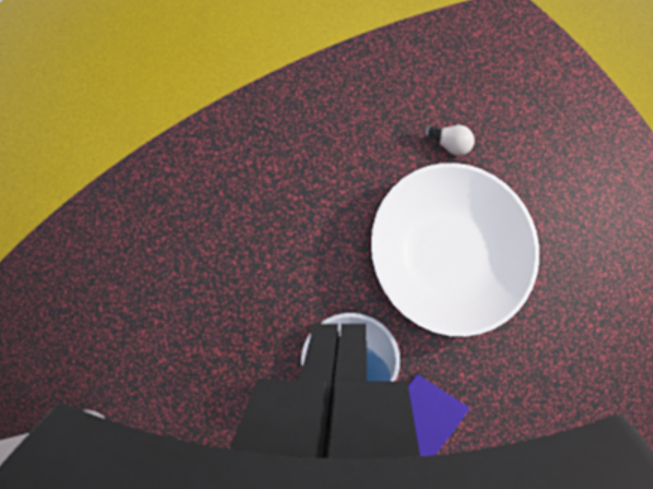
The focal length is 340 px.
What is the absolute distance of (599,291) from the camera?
11.89 inches

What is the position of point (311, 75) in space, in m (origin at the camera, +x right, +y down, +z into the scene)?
(-0.022, -0.205, 0.385)

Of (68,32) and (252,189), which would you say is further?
(68,32)

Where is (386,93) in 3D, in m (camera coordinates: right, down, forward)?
(0.069, -0.178, 0.373)

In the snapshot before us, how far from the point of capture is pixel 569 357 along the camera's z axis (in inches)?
11.37

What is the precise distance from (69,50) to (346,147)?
213.5cm

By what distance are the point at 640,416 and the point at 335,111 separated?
53.8 cm

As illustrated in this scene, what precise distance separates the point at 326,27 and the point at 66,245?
4.463 feet

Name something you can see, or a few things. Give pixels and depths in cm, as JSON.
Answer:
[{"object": "bowl", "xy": [455, 249], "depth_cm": 32.1}, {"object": "tile", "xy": [434, 414], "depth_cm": 28.4}, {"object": "bulb", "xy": [451, 138], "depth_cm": 32.6}]

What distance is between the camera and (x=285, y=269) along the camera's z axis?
0.331 m

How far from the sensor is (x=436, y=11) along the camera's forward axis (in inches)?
16.11

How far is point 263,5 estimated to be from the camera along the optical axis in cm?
134.6

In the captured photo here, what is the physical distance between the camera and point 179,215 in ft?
1.150

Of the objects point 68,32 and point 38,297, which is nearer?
point 38,297

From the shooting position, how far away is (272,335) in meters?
0.317

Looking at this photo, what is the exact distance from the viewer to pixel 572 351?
0.290 metres

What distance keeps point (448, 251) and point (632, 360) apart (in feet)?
0.929
